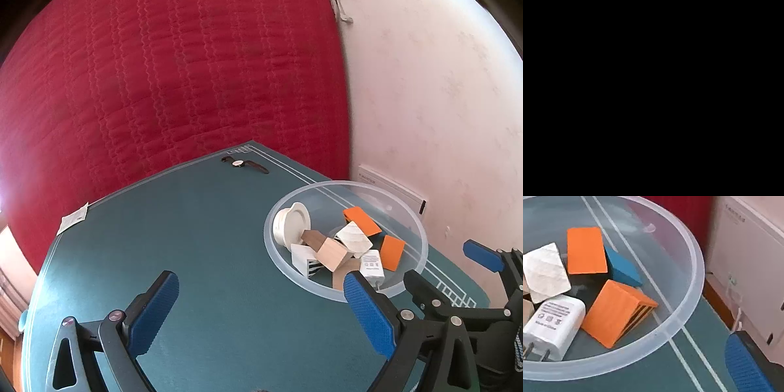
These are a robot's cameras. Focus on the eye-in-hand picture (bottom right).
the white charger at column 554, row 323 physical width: 3.2 centimetres
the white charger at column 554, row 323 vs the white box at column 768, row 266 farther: the white box
